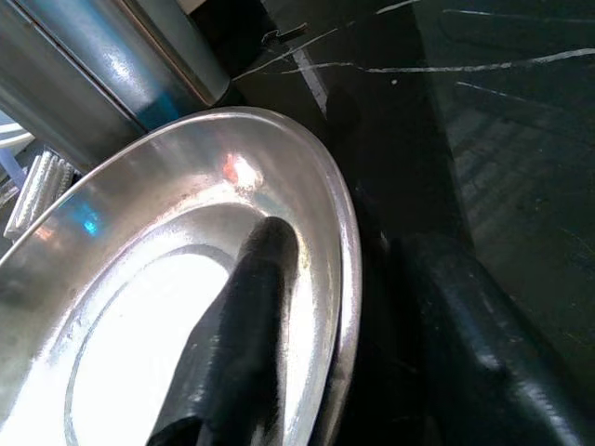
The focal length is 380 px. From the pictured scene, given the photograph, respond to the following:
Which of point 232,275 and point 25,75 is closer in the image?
point 232,275

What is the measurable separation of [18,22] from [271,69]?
5.02 inches

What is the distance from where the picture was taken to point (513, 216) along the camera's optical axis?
3.98 inches

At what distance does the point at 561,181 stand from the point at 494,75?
0.06m

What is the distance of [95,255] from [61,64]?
9.6 cm

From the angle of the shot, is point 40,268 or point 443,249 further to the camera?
point 40,268

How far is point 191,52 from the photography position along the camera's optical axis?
199 millimetres

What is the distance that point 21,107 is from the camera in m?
0.19

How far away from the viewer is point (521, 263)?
0.303 feet

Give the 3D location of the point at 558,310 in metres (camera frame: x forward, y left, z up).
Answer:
(0.082, -0.056, -0.020)

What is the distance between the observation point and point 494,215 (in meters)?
0.10

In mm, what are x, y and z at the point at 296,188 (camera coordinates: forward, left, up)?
(132, 1, 11)

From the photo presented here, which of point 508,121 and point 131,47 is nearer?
point 508,121

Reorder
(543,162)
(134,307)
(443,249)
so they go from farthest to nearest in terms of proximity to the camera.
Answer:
(134,307) → (543,162) → (443,249)

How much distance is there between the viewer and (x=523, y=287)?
0.289 ft

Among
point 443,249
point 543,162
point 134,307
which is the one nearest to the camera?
point 443,249

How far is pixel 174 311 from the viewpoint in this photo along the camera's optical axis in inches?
6.04

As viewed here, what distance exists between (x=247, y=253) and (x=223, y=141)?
8.3cm

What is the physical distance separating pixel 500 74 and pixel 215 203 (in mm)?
125

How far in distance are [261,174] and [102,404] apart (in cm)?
10.7

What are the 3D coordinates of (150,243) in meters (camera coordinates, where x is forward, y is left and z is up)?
(0.184, 0.074, -0.011)

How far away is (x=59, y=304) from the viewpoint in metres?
0.19

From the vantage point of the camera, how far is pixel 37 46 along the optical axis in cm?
17.5
